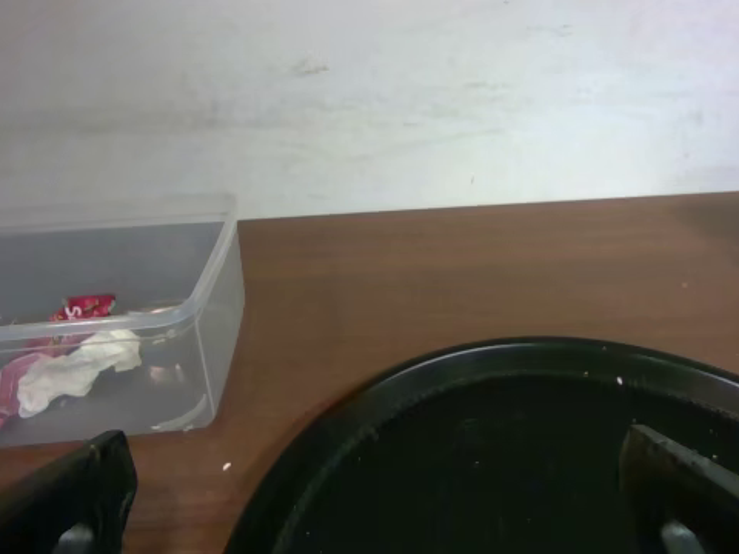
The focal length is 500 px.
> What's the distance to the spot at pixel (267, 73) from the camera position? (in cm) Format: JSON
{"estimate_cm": 53.3}
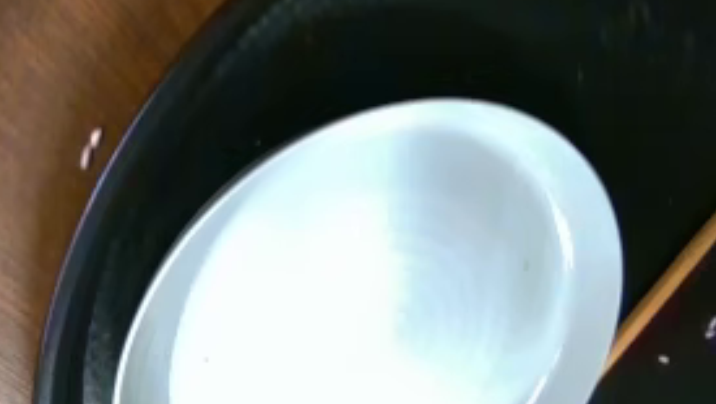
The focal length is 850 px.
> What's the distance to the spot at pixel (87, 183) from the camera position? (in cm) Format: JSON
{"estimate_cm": 23.7}
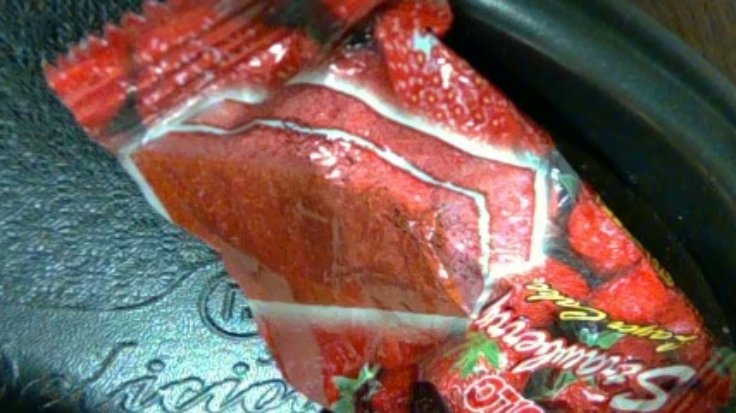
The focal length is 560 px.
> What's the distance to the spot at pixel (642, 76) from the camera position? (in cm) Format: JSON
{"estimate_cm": 7.2}
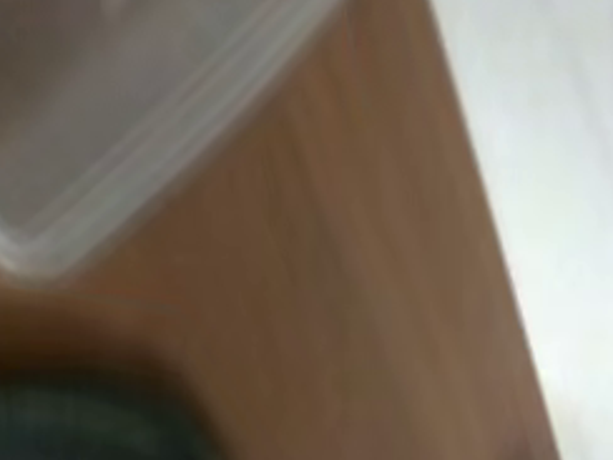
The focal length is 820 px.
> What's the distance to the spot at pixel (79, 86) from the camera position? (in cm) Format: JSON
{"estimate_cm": 34.1}
